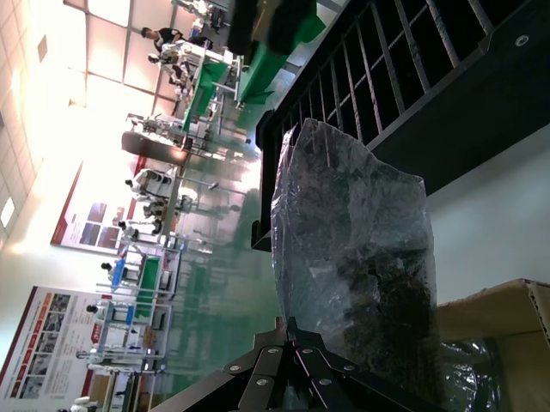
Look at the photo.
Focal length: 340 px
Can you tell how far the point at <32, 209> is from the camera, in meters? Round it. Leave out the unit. 6.7
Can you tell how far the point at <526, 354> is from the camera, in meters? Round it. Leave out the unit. 0.3
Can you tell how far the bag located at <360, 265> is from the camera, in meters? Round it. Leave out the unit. 0.2
